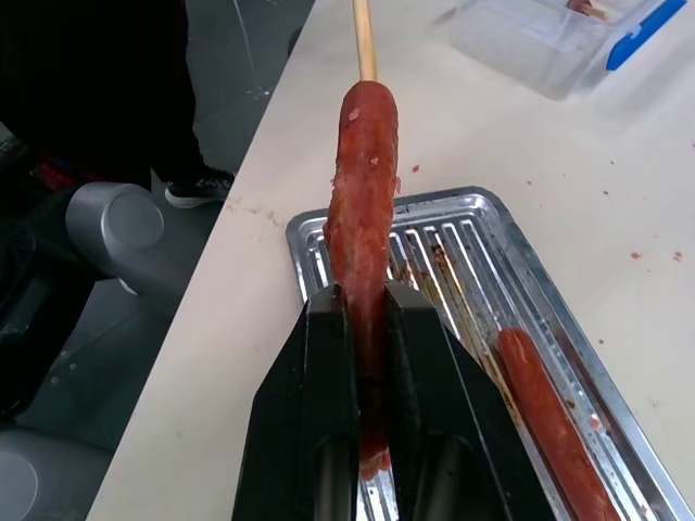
Can you estimate how far point <664, 469> is from the sausage near <361, 206>? (Unit: metres) A rough figure will do. Leave out the unit.
Answer:
0.20
What's the camera depth reading for point <467, 65>? (Unit: metres) A rough figure will do. Leave out the unit.
Answer:
0.37
More than 0.05 metres between the camera and the sausage near <361, 206>?
Answer:
Yes
I'd like to know the distance between point <483, 128> and point <467, 65>. (Unit: metres) A rough figure will do. Leave out the unit.
Answer:
0.08
Point <610, 491> — depth? (Unit: metres) A rough figure will do. Leave out the unit.
Answer:
0.18
Compute the depth of point <24, 401> in camera coordinates. (Unit: metres) A rough figure will do. Leave out the unit.
Answer:
0.33
Distance of point <210, 496> from the lens? (Unit: metres) A rough figure will do. Leave out the unit.
Answer:
0.18
Is the distance from the camera to point <513, 36> smaller than the distance from the camera to point <664, 469>?
Answer:
No
